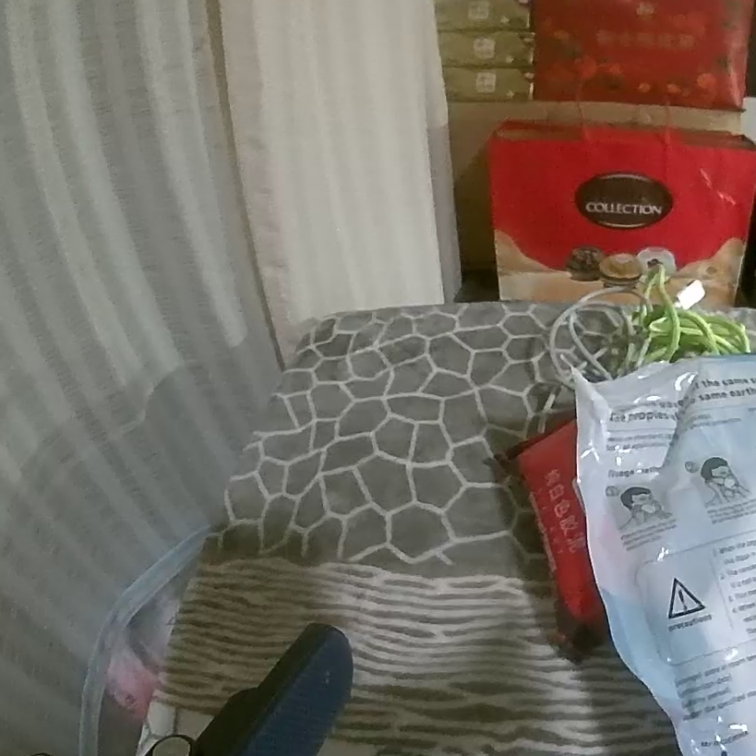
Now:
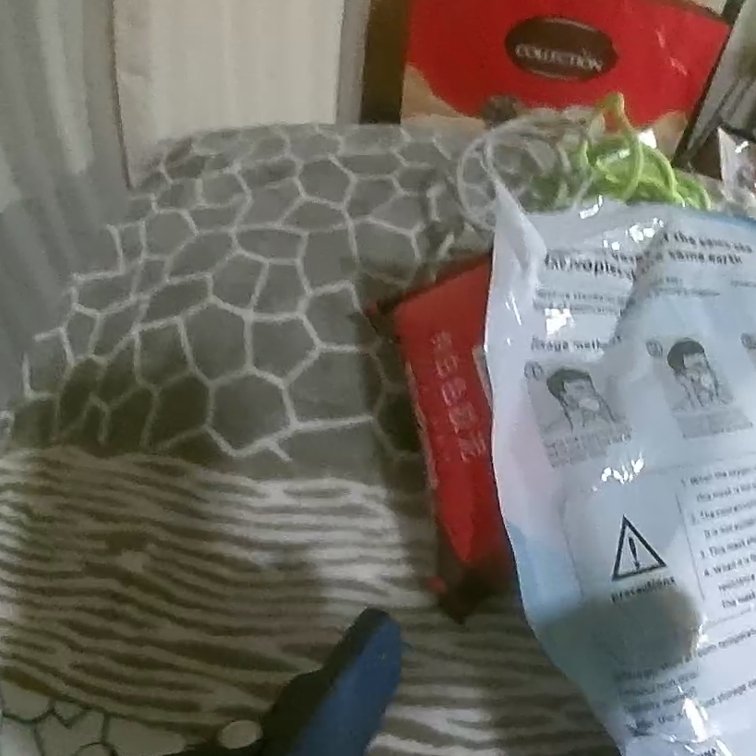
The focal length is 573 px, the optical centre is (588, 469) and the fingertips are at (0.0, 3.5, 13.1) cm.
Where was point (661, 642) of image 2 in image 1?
[703, 657]
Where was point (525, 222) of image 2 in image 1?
[595, 394]
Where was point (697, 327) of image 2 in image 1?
[722, 447]
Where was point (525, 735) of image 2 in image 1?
[621, 737]
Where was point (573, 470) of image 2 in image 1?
[641, 551]
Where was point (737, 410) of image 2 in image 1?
[753, 500]
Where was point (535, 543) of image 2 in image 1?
[620, 600]
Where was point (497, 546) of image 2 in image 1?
[596, 605]
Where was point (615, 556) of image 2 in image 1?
[669, 603]
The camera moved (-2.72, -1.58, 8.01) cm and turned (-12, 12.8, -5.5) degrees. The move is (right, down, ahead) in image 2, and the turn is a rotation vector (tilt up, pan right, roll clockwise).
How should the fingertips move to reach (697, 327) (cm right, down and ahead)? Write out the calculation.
In image 1: (722, 447)
Lens distortion: small
Without the rotation = (722, 447) rotated by (12, -12.8, 5.5) degrees = (601, 333)
Parallax in x = 601 - 697 = -96 px
Pixels from centre = 601 - 588 = 13 px
Depth = (focal length * move right - pixels from centre * move ahead) / parallax = (573 * (-2.72) - 13 * 8.01) / (-96) = (-1558.56 - 104.13) / (-96) = -1662.69 / (-96) = 17.3 cm
Right of the camera: about 3.4 cm
Down from the camera: about -4.4 cm
Offset = (right, down, depth) - fingertips = (3.4, -4.4, 17.3) - (0.0, 3.5, 13.1) = (3.4, -7.9, 4.2) cm
Would closing now pinch that exact spot? no
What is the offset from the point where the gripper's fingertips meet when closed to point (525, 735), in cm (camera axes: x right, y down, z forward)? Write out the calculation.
In image 1: (621, 737)
Lens distortion: large, but it mostly cancels out here
Without the rotation = (621, 737) rotated by (12, -12.8, 5.5) degrees = (475, 601)
Parallax in y = 601 - 735 = -134 px
Pixels from centre = 601 - 469 = 132 px
Depth = (focal length * move down - pixels from centre * move ahead) / parallax = (573 * (-1.58) - 132 * 8.01) / (-134) = (-905.34 - 1057.32) / (-134) = -1962.66 / (-134) = 14.6 cm
Right of the camera: about -1.7 cm
Down from the camera: about 7.4 cm
Offset = (right, down, depth) - fingertips = (-1.7, 7.4, 14.6) - (0.0, 3.5, 13.1) = (-1.7, 3.9, 1.5) cm
Would closing now pinch that exact spot? no
